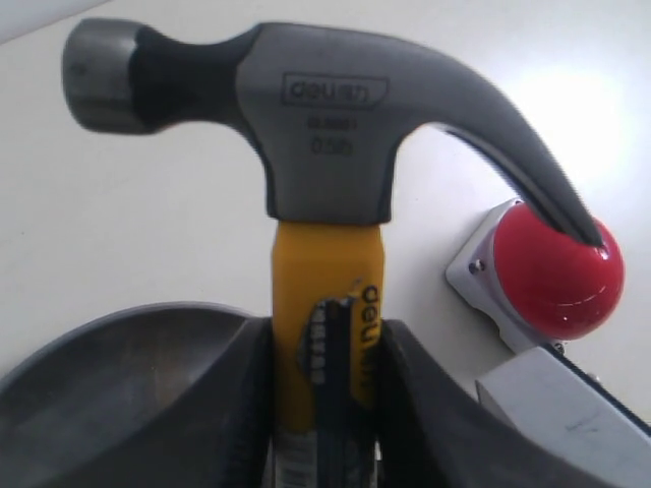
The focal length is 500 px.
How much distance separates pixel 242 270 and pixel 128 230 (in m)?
0.065

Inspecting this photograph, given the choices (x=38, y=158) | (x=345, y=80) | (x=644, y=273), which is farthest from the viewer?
(x=644, y=273)

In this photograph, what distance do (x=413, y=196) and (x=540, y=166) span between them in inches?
10.13

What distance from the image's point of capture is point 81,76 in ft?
0.316

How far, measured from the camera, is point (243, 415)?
0.079m

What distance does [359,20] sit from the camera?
38.4 centimetres

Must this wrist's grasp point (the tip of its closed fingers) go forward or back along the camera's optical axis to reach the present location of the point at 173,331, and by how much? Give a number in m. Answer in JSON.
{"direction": "forward", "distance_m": 0.133}

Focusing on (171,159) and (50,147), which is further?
(171,159)

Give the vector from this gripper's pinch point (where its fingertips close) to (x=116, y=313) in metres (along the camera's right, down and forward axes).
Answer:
(-0.101, 0.013, 0.123)

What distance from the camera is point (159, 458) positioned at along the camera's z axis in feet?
0.209

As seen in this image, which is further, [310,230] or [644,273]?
[644,273]

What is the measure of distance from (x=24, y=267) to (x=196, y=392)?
8.15 inches

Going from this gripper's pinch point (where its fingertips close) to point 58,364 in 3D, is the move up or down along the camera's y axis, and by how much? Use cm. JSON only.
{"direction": "down", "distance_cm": 3.3}

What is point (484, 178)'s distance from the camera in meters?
0.386

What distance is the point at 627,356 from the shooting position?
0.390 meters

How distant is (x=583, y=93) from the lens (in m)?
0.467

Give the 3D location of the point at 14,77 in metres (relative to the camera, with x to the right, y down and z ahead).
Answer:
(-0.166, -0.077, 0.272)

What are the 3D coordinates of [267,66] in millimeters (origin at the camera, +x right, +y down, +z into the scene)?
(-10, -28, 92)

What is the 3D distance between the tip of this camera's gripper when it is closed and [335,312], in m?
0.024

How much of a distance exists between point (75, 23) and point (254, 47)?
0.254 m

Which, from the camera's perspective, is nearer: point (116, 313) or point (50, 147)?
point (116, 313)

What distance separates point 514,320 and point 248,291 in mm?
169

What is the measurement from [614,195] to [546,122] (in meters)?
0.089

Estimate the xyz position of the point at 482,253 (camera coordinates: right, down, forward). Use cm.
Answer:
(10.3, 2.1, 32.6)

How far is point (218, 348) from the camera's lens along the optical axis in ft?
0.853

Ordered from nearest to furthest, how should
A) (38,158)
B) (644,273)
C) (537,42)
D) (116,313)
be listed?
(116,313) < (38,158) < (644,273) < (537,42)

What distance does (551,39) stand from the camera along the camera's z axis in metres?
0.473
